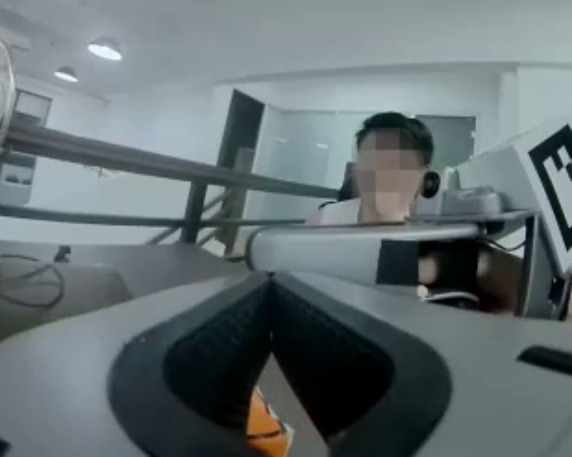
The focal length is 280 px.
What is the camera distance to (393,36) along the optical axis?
1.929 metres

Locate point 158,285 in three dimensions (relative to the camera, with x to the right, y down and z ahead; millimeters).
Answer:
(-269, 133, 590)

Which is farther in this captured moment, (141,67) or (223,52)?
(141,67)

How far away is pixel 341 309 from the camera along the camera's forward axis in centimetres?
8.7

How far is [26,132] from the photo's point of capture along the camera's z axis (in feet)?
1.651

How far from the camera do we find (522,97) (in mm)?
1507

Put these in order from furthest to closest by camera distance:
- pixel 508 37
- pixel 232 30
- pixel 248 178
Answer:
pixel 232 30 → pixel 508 37 → pixel 248 178

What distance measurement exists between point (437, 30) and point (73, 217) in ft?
8.705

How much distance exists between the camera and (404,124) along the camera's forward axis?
630 millimetres

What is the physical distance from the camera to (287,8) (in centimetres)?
240.5

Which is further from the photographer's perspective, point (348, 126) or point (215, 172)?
point (348, 126)

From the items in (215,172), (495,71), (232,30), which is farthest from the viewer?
(232,30)

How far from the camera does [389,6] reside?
6.211ft

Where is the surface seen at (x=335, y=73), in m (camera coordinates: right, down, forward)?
(0.499, -1.445, 2.336)

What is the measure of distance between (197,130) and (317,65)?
2466mm

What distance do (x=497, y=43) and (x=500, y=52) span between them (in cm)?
8.7

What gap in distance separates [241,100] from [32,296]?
14.176 ft

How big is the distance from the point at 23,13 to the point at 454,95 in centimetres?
702.5

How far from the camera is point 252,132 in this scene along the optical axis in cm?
449.4

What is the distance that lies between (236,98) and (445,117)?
3114 mm

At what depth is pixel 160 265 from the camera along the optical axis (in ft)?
2.277

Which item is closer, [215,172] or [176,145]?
[215,172]

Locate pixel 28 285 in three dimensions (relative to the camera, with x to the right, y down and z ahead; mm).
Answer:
(-429, 131, 391)
